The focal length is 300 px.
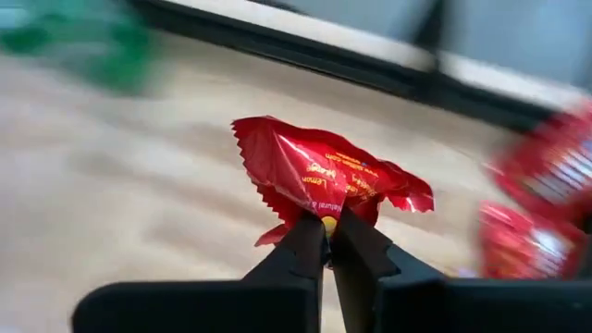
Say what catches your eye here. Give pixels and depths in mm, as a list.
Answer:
- red crinkly wrapped candy packet (319, 176): 98 mm

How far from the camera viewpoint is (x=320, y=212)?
9.4cm

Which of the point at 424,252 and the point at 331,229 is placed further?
the point at 424,252

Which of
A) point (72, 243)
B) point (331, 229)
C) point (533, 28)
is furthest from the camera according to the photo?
point (72, 243)

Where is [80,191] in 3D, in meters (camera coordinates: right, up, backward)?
(-0.206, -0.023, -0.276)

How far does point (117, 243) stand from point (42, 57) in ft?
0.618

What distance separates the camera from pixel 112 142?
272mm

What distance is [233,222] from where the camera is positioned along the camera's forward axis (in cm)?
26.0

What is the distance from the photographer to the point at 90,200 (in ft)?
0.901

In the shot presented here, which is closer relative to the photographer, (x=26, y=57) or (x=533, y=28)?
(x=533, y=28)

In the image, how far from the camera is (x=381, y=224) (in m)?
0.246

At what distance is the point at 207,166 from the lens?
0.860 feet

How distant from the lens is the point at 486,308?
0.117 ft

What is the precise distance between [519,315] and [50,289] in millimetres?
371

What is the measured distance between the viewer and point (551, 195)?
217 mm

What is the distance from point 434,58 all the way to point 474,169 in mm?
93

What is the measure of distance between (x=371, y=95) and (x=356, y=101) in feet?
0.042

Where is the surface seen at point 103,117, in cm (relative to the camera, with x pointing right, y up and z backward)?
(-18.2, 4.5, -27.3)
